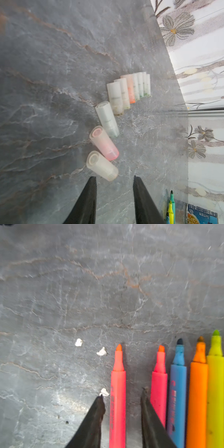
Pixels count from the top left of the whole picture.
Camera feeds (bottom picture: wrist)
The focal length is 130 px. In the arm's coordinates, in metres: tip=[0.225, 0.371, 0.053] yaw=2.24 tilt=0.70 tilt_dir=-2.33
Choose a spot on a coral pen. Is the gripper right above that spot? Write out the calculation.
Coral pen: pixel (118, 379)
Going straight down, the gripper lands at: (123, 394)
Offset right in the image ≈ -0.004 m
Offset up in the image ≈ 0.013 m
Image right, in the arm's axes = (cos(yaw), sin(yaw)) = (cos(2.24), sin(2.24)) = (-0.620, 0.784)
Image up, in the arm's axes = (-sin(yaw), cos(yaw)) = (-0.784, -0.620)
Move = offset right * image right + offset up * image up = -0.004 * (-0.620, 0.784) + 0.013 * (-0.784, -0.620) = (-0.008, -0.011) m
New position = tip + move = (0.225, 0.371) + (-0.008, -0.011) = (0.217, 0.360) m
Distance to move = sqrt((-0.008)^2 + (-0.011)^2) = 0.014 m
Lined up (within 0.02 m)? 0.014 < 0.02, so yes
